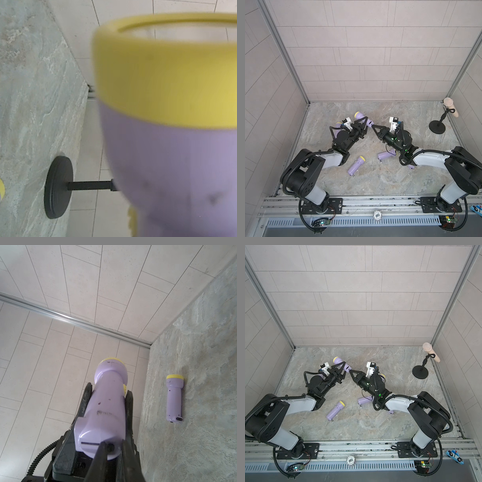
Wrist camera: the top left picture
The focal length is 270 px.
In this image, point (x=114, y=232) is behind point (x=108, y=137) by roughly 688 millimetres.
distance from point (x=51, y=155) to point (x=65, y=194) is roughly 90 millimetres
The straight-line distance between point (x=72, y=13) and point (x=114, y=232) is 506 millimetres.
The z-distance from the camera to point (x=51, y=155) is 597 millimetres.
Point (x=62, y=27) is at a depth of 639 millimetres.
